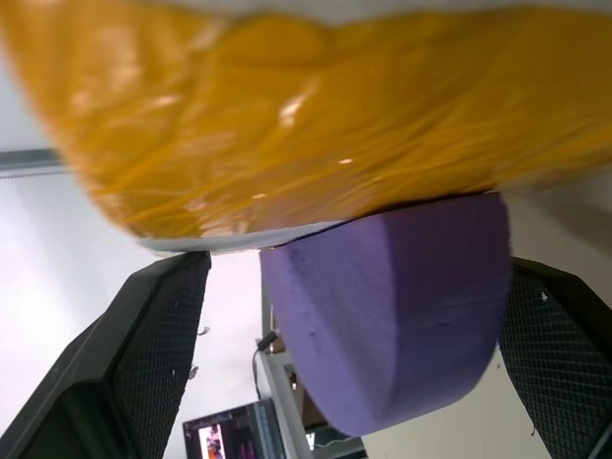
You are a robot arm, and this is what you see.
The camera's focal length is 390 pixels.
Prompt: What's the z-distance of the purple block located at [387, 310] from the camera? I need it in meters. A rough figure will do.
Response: Estimated at 0.07 meters.

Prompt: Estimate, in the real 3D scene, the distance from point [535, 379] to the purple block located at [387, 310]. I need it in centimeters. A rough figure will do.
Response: They're about 4 centimeters apart.

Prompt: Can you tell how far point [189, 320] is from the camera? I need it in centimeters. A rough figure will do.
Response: Around 8 centimeters.

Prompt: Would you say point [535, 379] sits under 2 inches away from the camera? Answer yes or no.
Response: No.

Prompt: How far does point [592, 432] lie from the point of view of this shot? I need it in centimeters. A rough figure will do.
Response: It's 6 centimeters away.

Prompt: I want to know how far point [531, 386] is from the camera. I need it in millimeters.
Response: It's roughly 76 millimeters from the lens.

